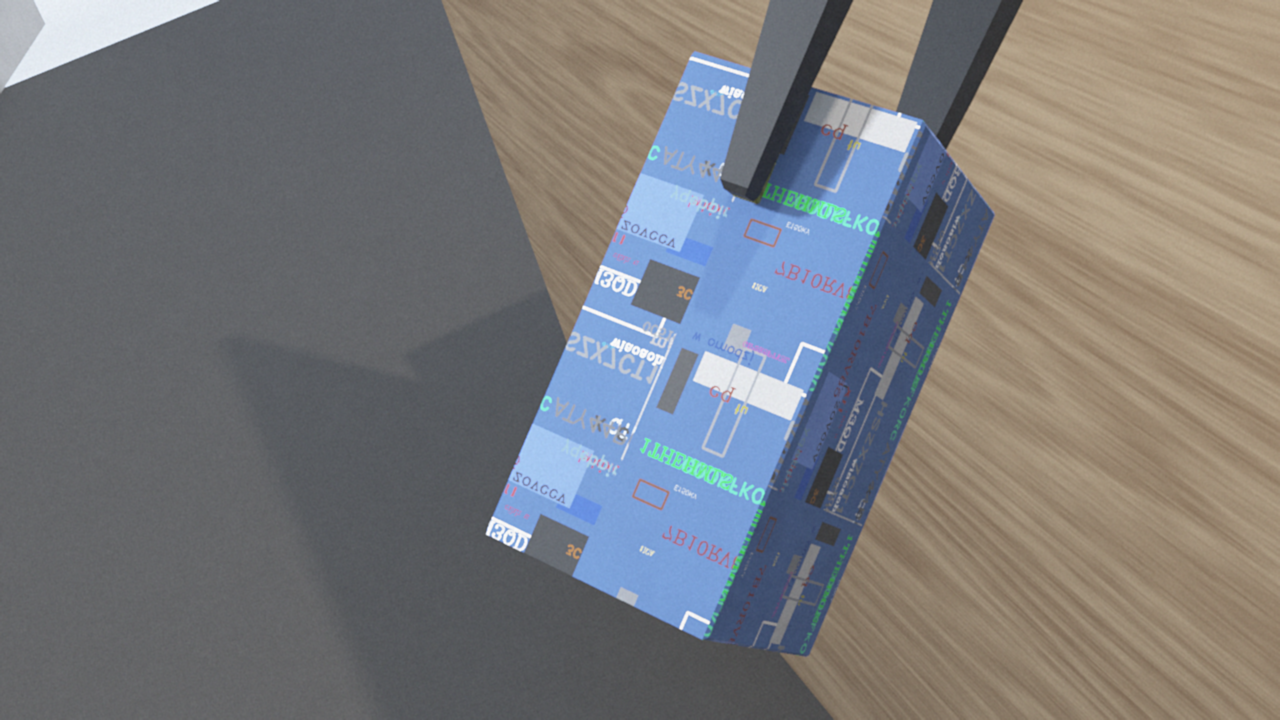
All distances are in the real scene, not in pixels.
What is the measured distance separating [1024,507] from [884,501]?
0.259 m

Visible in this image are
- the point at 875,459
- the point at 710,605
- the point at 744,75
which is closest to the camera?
the point at 710,605

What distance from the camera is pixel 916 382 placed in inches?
16.82

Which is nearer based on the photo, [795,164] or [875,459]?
[795,164]

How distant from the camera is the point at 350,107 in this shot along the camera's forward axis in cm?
379.2

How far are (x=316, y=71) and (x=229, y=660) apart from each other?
2212 millimetres

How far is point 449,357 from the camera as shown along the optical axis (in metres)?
2.674

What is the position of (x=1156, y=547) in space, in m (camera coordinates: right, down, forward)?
(0.266, 0.096, 0.872)

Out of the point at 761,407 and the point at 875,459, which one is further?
the point at 875,459

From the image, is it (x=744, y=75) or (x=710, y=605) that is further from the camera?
(x=744, y=75)

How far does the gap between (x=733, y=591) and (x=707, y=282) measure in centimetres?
7.0

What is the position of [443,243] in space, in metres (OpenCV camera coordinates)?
(-0.352, -0.209, 3.040)

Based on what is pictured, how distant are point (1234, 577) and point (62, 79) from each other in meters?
4.372

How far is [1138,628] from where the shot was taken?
0.939m

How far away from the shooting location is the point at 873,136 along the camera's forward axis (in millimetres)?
376

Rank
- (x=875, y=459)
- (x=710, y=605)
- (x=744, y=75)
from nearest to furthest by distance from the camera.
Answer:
(x=710, y=605), (x=744, y=75), (x=875, y=459)

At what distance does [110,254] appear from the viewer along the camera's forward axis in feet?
11.357

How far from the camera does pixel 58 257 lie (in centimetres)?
353.2

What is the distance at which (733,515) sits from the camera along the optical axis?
37.1cm

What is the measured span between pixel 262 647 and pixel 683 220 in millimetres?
1884

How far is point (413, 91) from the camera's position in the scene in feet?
12.339

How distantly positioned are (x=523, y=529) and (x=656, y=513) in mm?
33

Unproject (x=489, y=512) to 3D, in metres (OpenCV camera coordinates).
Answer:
(-0.202, 0.204, 2.275)
